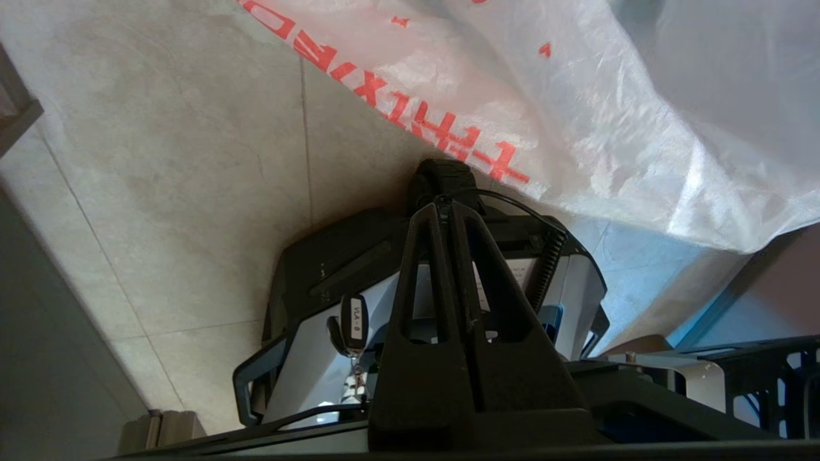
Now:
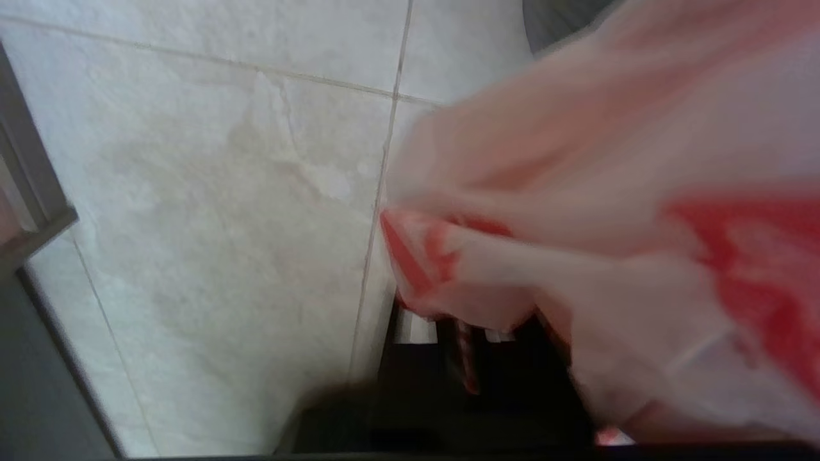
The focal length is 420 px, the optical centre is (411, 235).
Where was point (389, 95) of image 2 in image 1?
out of view
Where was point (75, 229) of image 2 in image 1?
[42, 124]
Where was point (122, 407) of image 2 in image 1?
[116, 319]
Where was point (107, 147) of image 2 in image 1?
[59, 28]
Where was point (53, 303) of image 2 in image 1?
[30, 213]
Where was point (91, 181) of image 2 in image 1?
[49, 68]
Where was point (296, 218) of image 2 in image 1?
[240, 69]
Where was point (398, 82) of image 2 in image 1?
out of view
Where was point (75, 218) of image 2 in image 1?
[40, 111]
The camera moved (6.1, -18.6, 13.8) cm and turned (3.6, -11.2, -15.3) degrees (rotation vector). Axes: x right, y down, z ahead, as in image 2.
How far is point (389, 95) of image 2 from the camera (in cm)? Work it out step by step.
Match in image 1: out of view, so can't triangulate
Depth ~ 33.1 cm
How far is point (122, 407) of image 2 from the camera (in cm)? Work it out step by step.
Match in image 1: (116, 319)
Lens distortion: small
With the camera's turn undone = (116, 319) rotated by (-3.6, 11.2, 15.3) degrees = (209, 273)
Parallax in y = 273 - 407 = -134 px
Pixels from centre = 273 - 235 = 38 px
Depth = (focal length * move down - pixels from centre * move ahead) / parallax = (420 * (-18.6) - 38 * 13.8) / (-134) = (-7812 - 524.4) / (-134) = -8336.4 / (-134) = 62.2 cm
